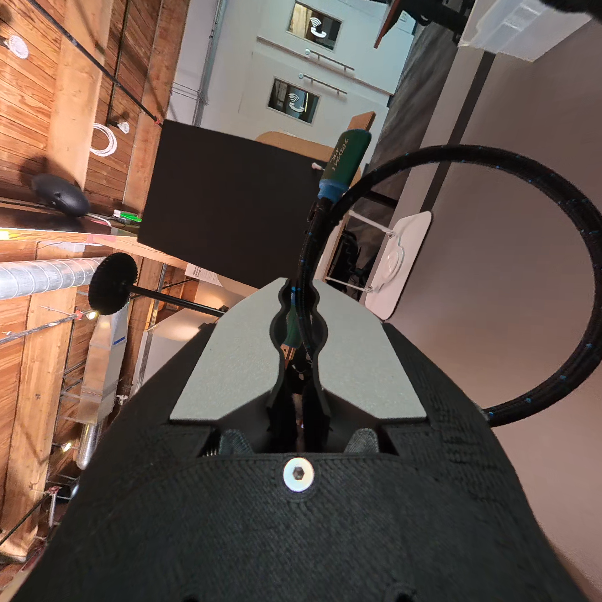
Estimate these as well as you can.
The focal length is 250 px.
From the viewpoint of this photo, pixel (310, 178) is 0.504 m away.
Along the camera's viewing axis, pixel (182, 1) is 3.324 m out.
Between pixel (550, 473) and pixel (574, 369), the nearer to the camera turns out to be pixel (574, 369).
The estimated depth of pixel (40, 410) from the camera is 3.044 m.
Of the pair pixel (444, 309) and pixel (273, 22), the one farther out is pixel (273, 22).
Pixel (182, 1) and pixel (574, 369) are 5.381 m apart.
